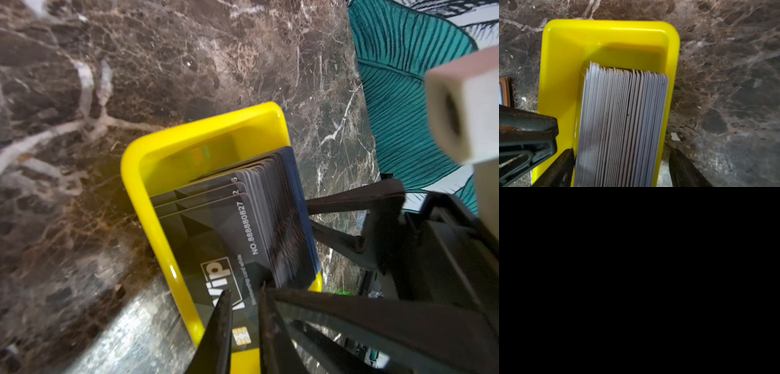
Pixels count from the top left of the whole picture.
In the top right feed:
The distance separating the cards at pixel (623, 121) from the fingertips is 3.4 centimetres.
